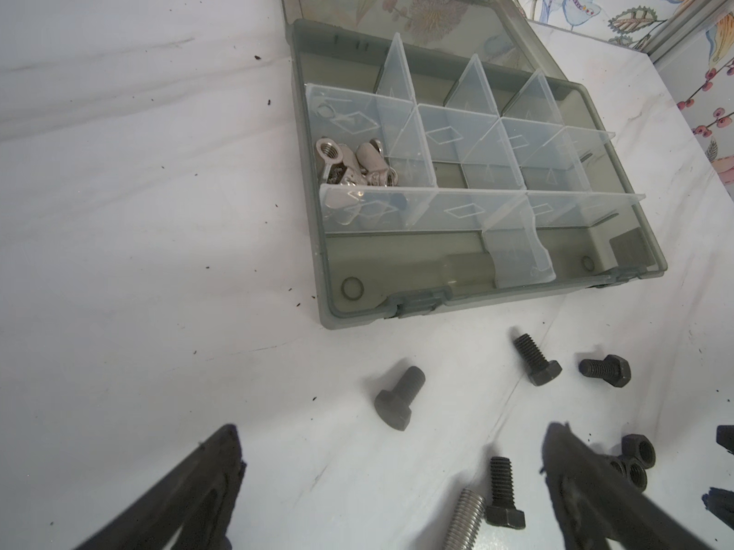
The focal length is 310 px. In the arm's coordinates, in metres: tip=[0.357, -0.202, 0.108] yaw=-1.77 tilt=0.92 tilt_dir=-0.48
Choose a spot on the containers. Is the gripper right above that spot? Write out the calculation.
Containers: pixel (457, 132)
Where the gripper would land: (331, 427)
Error right in the picture ≈ 0.077 m
Error up in the picture ≈ 0.195 m
Picture right, in the arm's axes = (cos(yaw), sin(yaw)) = (cos(-1.77), sin(-1.77)) = (-0.198, -0.980)
Picture up, in the arm's axes = (-sin(yaw), cos(yaw)) = (0.980, -0.198)
Move = error right × picture right + error up × picture up = 0.077 × (-0.198, -0.980) + 0.195 × (0.980, -0.198) = (0.176, -0.114) m
Target = tip + move = (0.357, -0.202) + (0.176, -0.114) = (0.533, -0.316) m
Distance to move = √(0.176² + (-0.114)²) = 0.210 m
Lined up (within 0.02 m)? 0.210 ≥ 0.02, so no
